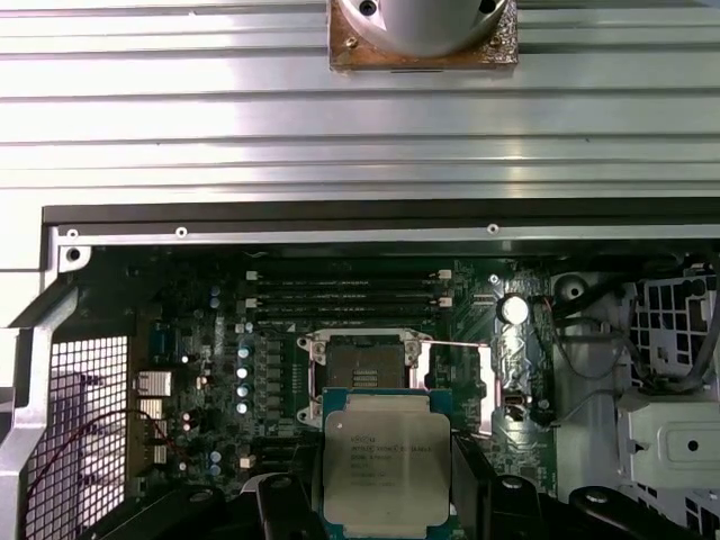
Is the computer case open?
Yes, it's open.
Give the depth of the cpu @ column 385, row 461 relative to the camera. Give it in centimetres. Format: JSON
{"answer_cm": 14.8}
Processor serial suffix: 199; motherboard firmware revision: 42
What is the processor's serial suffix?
It's 199.
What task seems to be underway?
A processor is being put into or taken out of a motherboard socket.
The spot at column 471, row 281 or the spot at column 59, row 272: which one is farther away from the camera? Format: JSON
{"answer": "spot at column 471, row 281"}
Depth to the spot at column 594, row 146, please. Give it in centimetres. Format: JSON
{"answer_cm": 36.7}
If you measured from the camera, how much farther would the spot at column 114, row 147 be than the spot at column 133, row 415? Give it in centimetres. Format: JSON
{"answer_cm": 6.5}
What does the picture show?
A gripper holds a processor chip over an open computer case with a green motherboard inside, next to a ridged silvery metal surface.
